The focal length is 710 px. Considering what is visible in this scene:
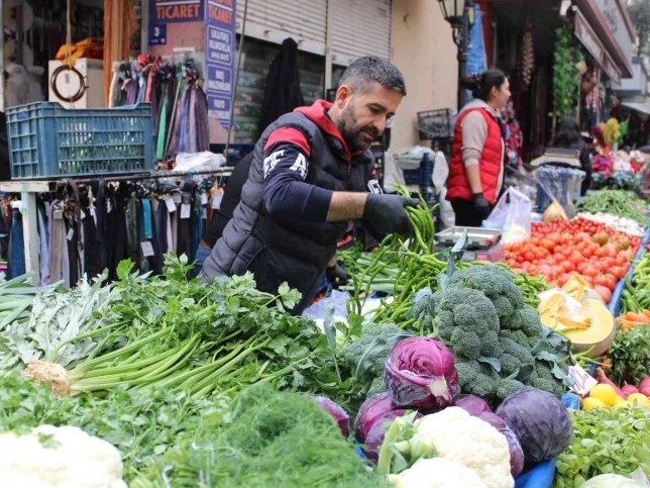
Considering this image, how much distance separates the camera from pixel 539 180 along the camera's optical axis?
8.87 m

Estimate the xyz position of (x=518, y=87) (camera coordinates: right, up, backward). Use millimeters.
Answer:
(4097, 3317, -15135)

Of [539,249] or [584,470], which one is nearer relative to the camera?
[584,470]

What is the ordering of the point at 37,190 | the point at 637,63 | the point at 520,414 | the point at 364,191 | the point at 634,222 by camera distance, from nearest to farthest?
1. the point at 520,414
2. the point at 364,191
3. the point at 37,190
4. the point at 634,222
5. the point at 637,63

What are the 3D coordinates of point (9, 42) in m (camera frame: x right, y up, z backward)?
(-3.03, 1.93, -6.86)

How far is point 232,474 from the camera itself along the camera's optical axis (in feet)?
4.57

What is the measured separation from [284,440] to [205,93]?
5.61 m

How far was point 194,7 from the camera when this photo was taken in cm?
668

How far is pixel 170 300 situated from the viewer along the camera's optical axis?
2434 mm

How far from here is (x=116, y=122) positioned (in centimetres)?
521

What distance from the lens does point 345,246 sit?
23.7ft

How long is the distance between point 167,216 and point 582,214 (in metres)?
4.85

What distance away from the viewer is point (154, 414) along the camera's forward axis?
1784 millimetres

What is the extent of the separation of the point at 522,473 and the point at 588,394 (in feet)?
4.18

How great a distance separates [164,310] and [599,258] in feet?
14.5

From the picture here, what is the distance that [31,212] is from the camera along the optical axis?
4581mm

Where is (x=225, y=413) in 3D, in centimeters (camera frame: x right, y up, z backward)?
(-23, -39, -165)

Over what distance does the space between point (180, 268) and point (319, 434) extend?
1.43 meters

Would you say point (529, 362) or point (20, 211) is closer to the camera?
point (529, 362)

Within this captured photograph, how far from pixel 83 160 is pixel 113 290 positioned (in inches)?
97.5

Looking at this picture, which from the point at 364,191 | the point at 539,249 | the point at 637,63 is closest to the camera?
the point at 364,191

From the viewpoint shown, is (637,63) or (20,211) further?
(637,63)

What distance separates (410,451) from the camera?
1.81 meters
